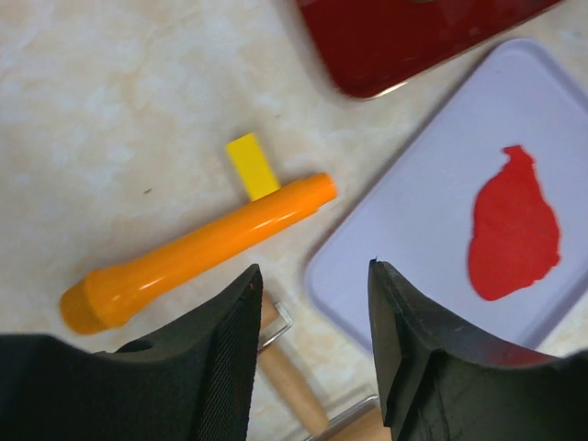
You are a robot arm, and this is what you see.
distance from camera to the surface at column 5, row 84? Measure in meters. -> Depth: 0.332 meters.
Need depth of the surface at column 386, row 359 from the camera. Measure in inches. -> It's roughly 4.8 inches from the lens.
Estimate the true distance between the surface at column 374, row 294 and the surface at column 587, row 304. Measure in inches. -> Around 13.9 inches.
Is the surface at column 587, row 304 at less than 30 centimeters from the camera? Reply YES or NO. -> NO
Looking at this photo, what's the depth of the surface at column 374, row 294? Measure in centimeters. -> Depth: 13.9 centimeters.
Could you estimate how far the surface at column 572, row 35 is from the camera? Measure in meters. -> Its depth is about 0.346 meters.
